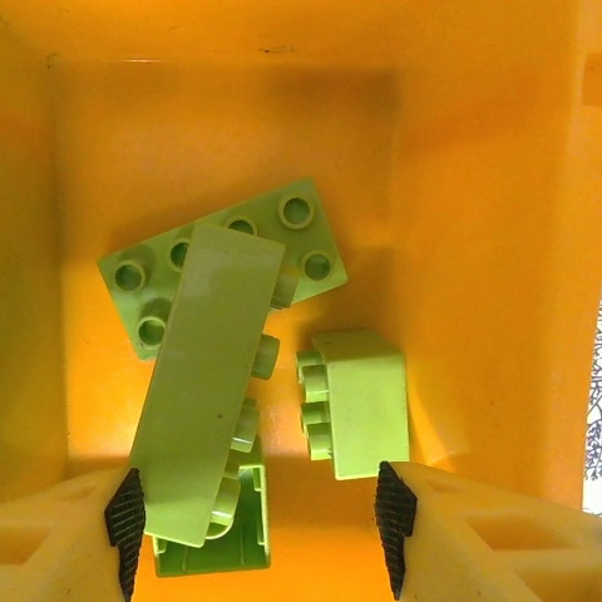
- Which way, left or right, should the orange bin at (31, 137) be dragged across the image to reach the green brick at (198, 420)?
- Right
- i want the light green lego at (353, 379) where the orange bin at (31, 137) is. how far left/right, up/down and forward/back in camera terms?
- 8.0 centimetres left / 6.0 centimetres up / 0.5 centimetres forward
